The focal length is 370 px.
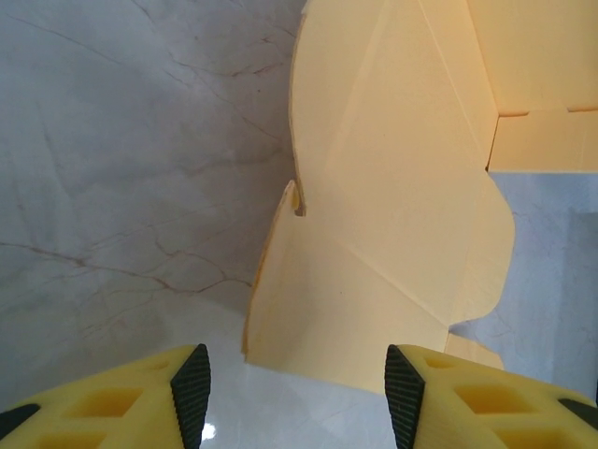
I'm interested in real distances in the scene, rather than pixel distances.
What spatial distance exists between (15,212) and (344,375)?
4.66 inches

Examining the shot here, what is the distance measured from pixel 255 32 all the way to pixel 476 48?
0.420 feet

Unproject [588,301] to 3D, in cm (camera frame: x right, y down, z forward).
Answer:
(31.5, 8.1, 38.8)

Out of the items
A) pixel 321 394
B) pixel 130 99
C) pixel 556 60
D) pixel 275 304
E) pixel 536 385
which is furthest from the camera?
pixel 556 60

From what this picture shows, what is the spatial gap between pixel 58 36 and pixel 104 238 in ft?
0.16

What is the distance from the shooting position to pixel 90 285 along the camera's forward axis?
89 millimetres

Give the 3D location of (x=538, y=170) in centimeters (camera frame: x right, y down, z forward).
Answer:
(13.3, -3.0, 19.7)

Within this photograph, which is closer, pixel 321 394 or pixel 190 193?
pixel 190 193

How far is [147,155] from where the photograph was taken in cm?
9.8

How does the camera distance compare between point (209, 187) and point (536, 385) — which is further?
point (209, 187)

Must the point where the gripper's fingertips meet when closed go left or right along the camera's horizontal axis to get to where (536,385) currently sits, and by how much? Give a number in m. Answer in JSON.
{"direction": "right", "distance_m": 0.044}

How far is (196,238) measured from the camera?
107mm

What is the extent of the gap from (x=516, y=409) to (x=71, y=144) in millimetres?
108

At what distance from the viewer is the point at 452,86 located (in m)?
0.18

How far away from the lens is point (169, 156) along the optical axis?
101 millimetres

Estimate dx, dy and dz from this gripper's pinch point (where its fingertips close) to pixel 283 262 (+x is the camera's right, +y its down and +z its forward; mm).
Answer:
(-4, -24, 25)

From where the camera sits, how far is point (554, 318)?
12.48 inches

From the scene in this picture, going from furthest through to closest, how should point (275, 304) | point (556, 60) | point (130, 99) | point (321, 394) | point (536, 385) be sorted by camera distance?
point (556, 60), point (321, 394), point (275, 304), point (130, 99), point (536, 385)

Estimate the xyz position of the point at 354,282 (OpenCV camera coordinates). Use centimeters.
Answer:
(2.4, 2.2, 14.2)

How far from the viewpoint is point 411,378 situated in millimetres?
75

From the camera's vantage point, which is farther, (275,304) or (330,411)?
(330,411)

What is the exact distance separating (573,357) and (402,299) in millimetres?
308

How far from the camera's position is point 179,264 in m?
0.10

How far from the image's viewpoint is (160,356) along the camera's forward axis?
81mm

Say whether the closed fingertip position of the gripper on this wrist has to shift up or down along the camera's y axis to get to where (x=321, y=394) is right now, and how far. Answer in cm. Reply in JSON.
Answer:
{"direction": "down", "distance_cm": 2.9}

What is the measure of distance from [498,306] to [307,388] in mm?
170

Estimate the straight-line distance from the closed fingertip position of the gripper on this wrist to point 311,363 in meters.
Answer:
0.04
